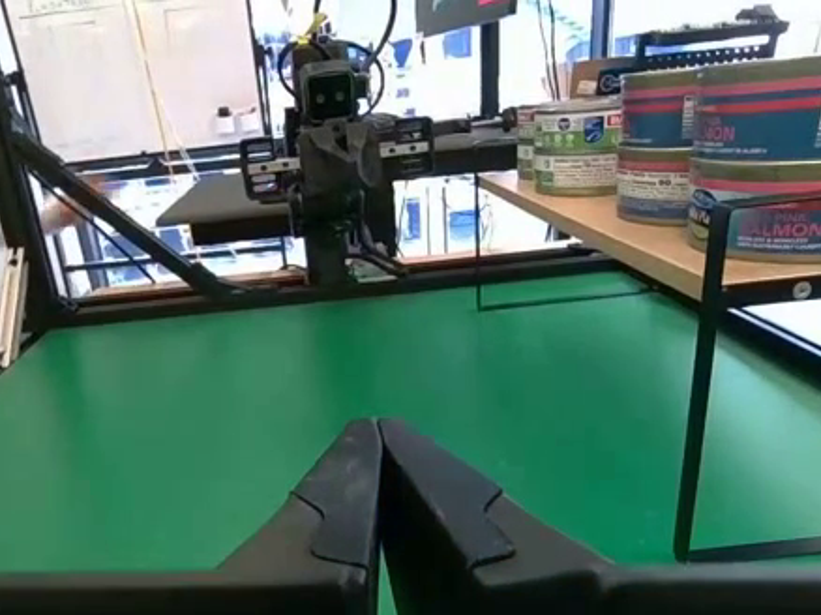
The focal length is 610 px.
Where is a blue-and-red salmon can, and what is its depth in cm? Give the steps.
Position in the image: (816, 105)
Edges: (801, 58), (807, 159)
Apparent size = sqrt((807 - 801)**2 + (159 - 58)**2) = 101 px
Physical size ~ 4.1 cm
Depth = focal length * physical size / apparent size = 610 * 4.1 / 101 = 24.8 cm
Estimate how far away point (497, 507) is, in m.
0.071
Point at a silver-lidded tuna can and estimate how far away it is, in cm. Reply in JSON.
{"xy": [580, 124], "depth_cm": 48.2}
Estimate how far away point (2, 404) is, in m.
0.589
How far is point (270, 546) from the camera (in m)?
0.063
